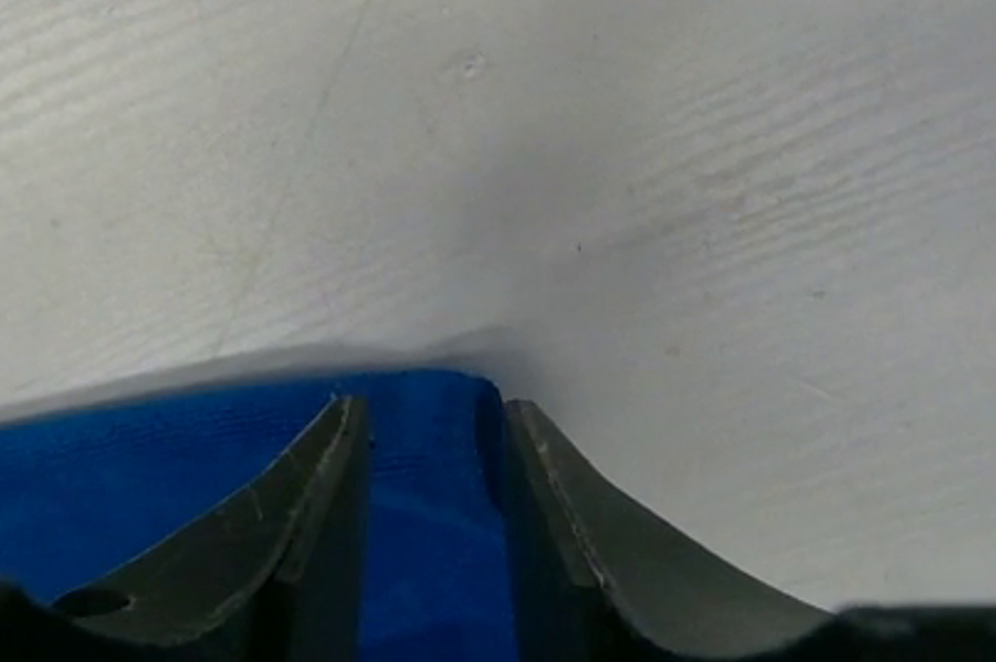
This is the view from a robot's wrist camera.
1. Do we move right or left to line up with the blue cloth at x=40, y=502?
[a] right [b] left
[b]
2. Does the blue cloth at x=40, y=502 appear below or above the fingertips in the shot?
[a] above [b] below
[b]
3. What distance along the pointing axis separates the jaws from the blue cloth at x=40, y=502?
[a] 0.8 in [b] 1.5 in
[a]
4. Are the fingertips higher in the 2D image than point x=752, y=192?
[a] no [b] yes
[a]
